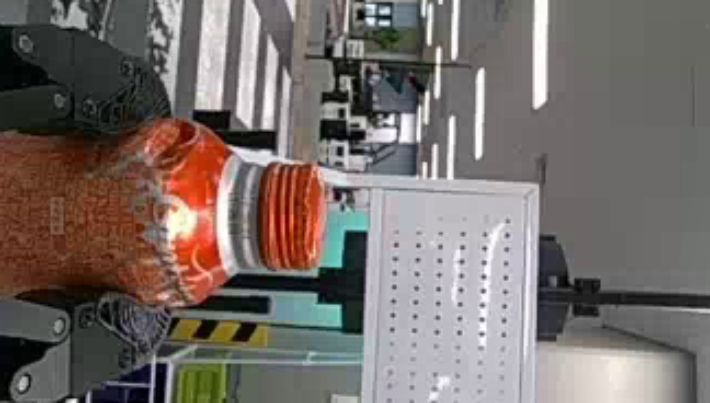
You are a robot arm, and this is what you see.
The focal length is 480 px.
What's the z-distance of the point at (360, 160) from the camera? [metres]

about 9.005 metres

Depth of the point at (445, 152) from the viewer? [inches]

about 328.8 inches

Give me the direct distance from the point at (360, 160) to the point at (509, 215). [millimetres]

about 8496 millimetres

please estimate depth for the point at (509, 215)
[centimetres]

about 54.5 centimetres

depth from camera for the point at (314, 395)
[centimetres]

about 213.8 centimetres

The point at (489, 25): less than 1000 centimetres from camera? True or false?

true

